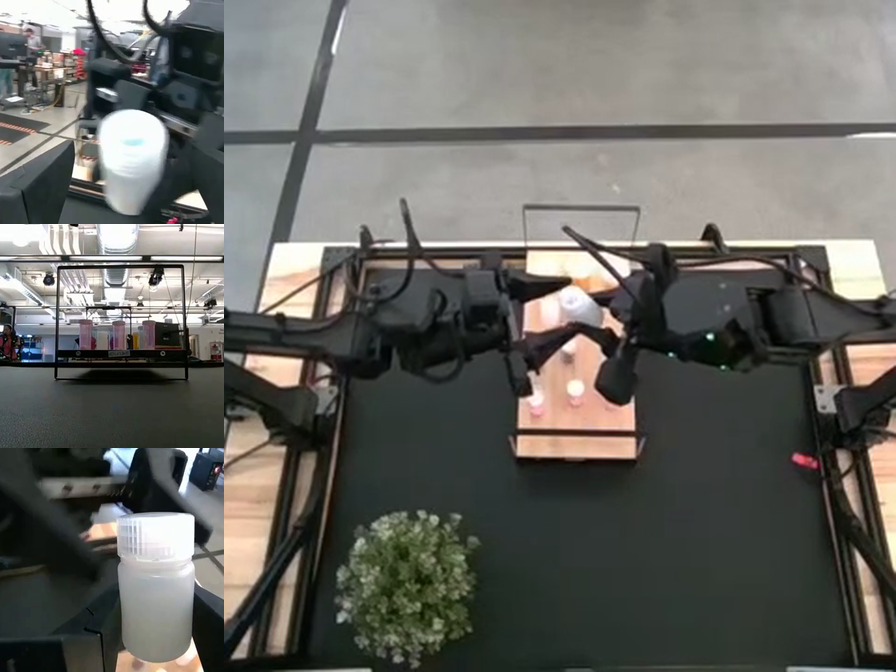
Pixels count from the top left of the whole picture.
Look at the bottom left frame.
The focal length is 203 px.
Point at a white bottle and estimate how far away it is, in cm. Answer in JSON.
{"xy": [155, 588], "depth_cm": 8.0}
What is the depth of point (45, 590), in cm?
53.1
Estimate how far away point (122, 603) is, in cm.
8.9
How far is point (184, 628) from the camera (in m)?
0.087
